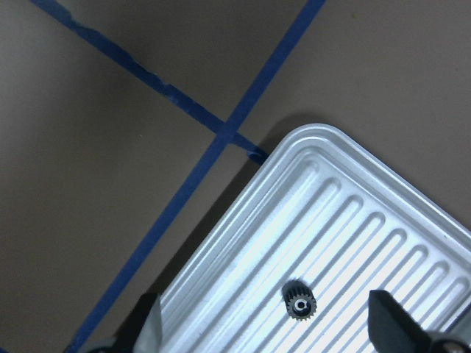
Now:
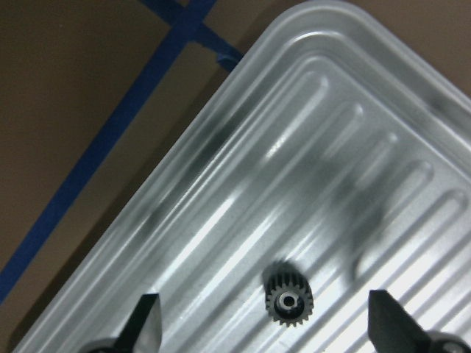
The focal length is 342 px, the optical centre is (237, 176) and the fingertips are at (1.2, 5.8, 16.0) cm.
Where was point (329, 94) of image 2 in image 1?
[319, 174]
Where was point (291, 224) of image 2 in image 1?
[299, 256]
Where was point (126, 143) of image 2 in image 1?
[187, 209]
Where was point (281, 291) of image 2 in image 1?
[296, 299]
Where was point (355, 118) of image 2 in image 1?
[336, 187]
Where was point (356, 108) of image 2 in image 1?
[336, 182]
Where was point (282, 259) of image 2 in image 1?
[294, 278]
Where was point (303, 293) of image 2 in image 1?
[310, 299]
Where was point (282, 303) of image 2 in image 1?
[296, 306]
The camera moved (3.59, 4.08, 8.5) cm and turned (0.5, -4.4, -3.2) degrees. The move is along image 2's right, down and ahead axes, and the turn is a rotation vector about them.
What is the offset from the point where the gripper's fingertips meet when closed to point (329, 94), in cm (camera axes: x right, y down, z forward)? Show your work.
Match in image 1: (319, 174)
Lens distortion: small
Corrected for the turn = (319, 174) rotated by (-0.5, 4.4, 3.2) degrees = (347, 182)
Shift in y = 182 - 94 = 88 px
Pixels from centre = 182 - 176 = 6 px
Depth = (focal length × move down - pixels from centre × move ahead) / shift = (342 × 4.08 - 6 × 8.5) / 88 = (1395.36 - 51) / 88 = 1344.36 / 88 = 15.3 cm
Right of the camera = (x - centre x) × depth / focal length = (329 - 237) × 15.3 / 342 = 4.1 cm
Down from the camera = (y - centre y) × depth / focal length = (94 - 176) × 15.3 / 342 = -3.7 cm
Offset = (right, down, depth) - fingertips = (4.1, -3.7, 15.3) - (1.2, 5.8, 16.0) = (2.9, -9.5, -0.7) cm
Between the fingers? no
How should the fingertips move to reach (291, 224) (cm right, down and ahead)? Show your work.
Match in image 1: (299, 256)
Lens distortion: small
Corrected for the turn = (299, 256) rotated by (-0.5, 4.4, 3.2) degrees = (322, 265)
Shift in y = 265 - 224 = 41 px
Pixels from centre = 265 - 176 = 89 px
Depth = (focal length × move down - pixels from centre × move ahead) / shift = (342 × 4.08 - 89 × 8.5) / 41 = (1395.36 - 756.5) / 41 = 638.86 / 41 = 15.6 cm
Right of the camera = (x - centre x) × depth / focal length = (291 - 237) × 15.6 / 342 = 2.5 cm
Down from the camera = (y - centre y) × depth / focal length = (224 - 176) × 15.6 / 342 = 2.2 cm
Offset = (right, down, depth) - fingertips = (2.5, 2.2, 15.6) - (1.2, 5.8, 16.0) = (1.3, -3.6, -0.4) cm
Between the fingers? no
